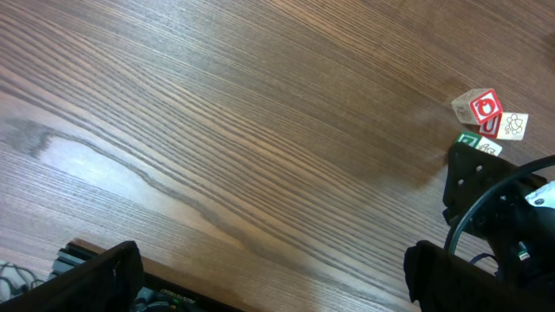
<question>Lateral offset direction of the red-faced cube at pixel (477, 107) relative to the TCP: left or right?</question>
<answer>Right</answer>
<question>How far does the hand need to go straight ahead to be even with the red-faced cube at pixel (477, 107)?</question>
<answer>Approx. 22.4 cm</answer>
